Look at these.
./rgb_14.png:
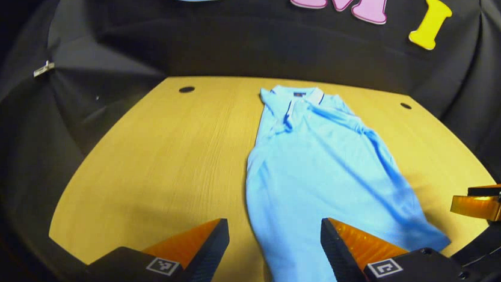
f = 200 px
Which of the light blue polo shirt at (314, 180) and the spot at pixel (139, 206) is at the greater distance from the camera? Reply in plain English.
The light blue polo shirt at (314, 180) is the more distant one.
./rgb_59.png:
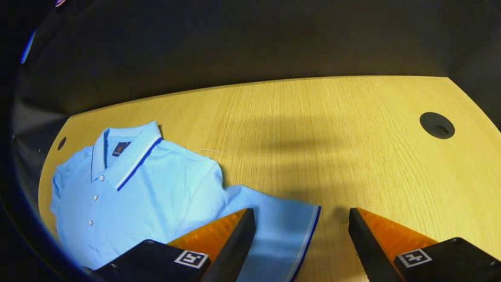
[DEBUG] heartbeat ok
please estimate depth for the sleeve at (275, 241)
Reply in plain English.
The camera is 0.136 m from the sleeve at (275, 241).
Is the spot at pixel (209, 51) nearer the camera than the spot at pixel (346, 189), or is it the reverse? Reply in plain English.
That's the spot at pixel (346, 189).
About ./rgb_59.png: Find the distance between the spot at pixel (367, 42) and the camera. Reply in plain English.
Somewhere near 0.193 m.
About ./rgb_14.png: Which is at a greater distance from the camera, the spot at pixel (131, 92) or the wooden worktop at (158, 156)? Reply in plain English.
The spot at pixel (131, 92), I'd say.
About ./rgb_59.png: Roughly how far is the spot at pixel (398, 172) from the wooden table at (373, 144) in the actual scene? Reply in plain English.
About 0.043 m.
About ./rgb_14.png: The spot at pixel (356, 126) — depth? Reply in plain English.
The spot at pixel (356, 126) sits about 0.415 m away.
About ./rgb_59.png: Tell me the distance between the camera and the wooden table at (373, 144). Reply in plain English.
I'd estimate 0.166 m.
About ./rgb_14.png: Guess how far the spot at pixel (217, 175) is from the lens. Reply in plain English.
Maybe 0.313 m.
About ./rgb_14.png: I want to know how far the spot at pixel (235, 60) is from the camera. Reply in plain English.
Its depth is about 0.612 m.
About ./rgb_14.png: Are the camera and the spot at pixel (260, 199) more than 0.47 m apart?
no
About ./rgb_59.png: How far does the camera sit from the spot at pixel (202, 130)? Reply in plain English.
0.246 m or so.
